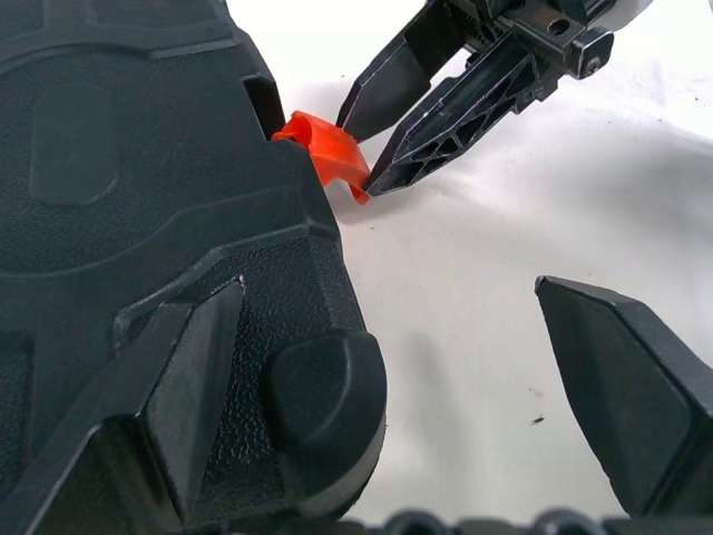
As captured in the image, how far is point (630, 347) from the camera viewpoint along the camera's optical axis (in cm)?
7.2

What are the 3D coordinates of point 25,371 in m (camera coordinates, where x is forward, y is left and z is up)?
(0.092, 0.070, -0.021)

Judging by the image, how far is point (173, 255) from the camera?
110mm

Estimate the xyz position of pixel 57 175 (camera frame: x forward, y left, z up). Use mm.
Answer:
(121, 83, 27)

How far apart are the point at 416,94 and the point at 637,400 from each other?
16.5cm

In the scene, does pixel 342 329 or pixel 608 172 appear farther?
pixel 608 172

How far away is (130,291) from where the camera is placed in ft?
0.341

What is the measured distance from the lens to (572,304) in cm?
9.0

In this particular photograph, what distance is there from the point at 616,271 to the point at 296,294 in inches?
6.13

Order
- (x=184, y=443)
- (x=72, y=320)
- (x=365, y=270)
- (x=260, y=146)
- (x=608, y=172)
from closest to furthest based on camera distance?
(x=184, y=443) < (x=72, y=320) < (x=260, y=146) < (x=365, y=270) < (x=608, y=172)

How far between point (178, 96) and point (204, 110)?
0.012 m

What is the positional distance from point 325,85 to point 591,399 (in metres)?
0.225

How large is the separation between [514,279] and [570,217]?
2.06 inches

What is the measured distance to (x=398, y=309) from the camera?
0.175m

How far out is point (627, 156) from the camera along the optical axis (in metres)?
0.243

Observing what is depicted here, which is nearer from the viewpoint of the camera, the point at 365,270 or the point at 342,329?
the point at 342,329

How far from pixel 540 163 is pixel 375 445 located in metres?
0.190

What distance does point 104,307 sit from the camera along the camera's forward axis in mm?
101

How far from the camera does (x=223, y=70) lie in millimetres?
156

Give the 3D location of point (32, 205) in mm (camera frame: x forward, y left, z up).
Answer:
(115, 86, 17)

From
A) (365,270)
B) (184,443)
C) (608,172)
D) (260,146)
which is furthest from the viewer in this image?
(608,172)

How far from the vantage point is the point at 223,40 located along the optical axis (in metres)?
0.164
